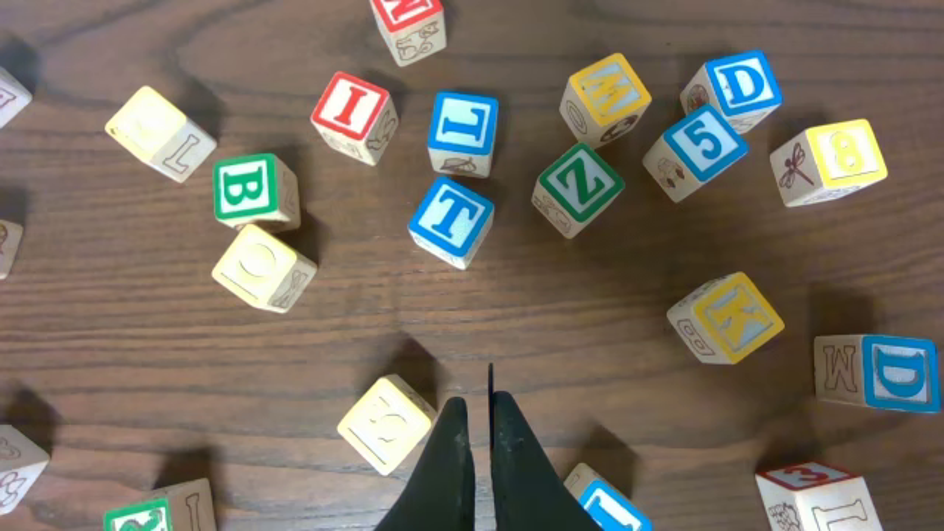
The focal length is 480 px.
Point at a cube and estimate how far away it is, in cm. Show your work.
Location: (605, 103)
Opposite edges: (568, 123), (639, 78)
Size in the image = sqrt((639 - 568)^2 + (123 - 78)^2) = 84 px
Actual size: about 3.9 cm
Distance = focal length * actual size / size in the image = 480 * 3.9 / 84 = 22.3 cm
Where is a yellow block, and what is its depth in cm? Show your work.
Location: (385, 425)
Opposite edges: (361, 397), (413, 447)
Size in the image = sqrt((413 - 361)^2 + (447 - 397)^2) = 72 px
Actual size: about 3.0 cm
Distance = focal length * actual size / size in the image = 480 * 3.0 / 72 = 20.0 cm
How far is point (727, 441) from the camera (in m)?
0.226
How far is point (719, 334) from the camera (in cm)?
20.5
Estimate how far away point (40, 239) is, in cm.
25.3
